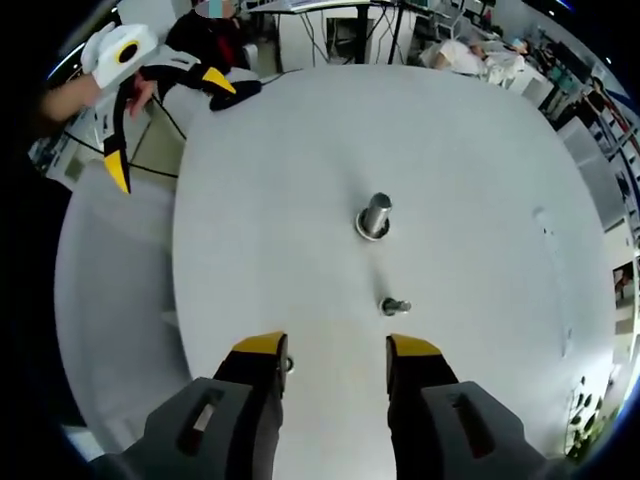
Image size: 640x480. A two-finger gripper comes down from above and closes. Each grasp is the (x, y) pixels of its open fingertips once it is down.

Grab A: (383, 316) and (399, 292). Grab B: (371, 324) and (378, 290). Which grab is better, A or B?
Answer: A

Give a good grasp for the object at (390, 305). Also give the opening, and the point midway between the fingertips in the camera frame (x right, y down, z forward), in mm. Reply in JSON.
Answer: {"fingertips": [[388, 328], [402, 286]], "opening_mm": 41, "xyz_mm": [62, 57, 181]}

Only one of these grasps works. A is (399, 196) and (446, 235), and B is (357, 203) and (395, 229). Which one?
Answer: B

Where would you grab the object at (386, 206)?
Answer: [[356, 207], [395, 226]]

